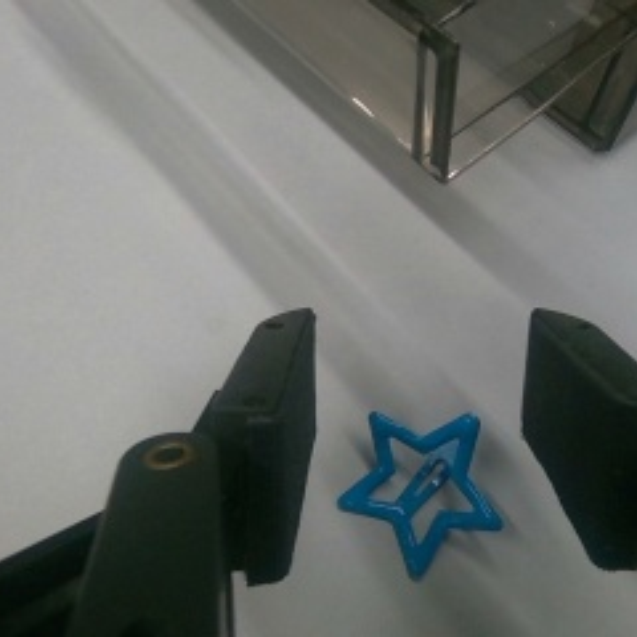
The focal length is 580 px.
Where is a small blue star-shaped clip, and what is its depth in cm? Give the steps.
Location: (449, 444)
Edges: (399, 426), (431, 560)
Span in the image = sqrt((431 - 399)**2 + (560 - 426)**2) = 138 px
Real span ~ 2.6 cm
Distance from the camera = focal length * real span / span in the image = 580 * 2.6 / 138 = 10.9 cm
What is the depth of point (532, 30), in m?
0.095
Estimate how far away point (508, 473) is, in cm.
11.5
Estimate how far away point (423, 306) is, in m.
0.132
